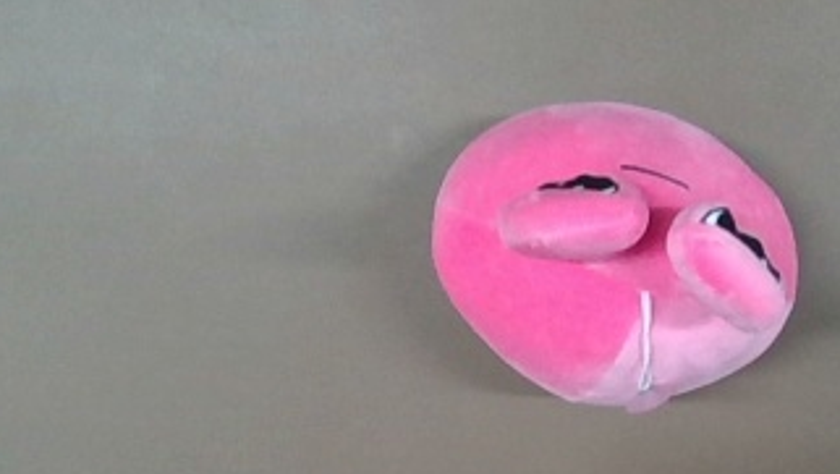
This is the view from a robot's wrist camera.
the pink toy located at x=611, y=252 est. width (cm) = 17
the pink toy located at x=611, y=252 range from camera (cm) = 42
